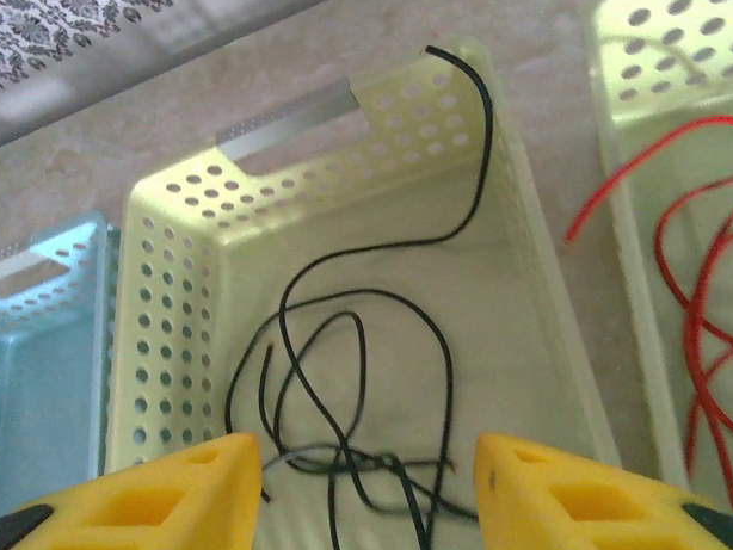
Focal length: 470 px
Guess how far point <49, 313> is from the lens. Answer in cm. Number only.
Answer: 35.7
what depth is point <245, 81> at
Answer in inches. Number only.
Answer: 15.2
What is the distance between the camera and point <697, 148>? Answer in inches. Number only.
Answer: 9.3
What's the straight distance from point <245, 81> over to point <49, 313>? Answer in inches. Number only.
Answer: 9.4
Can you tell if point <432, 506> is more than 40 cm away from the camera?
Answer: no
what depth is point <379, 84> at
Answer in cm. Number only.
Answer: 22.4
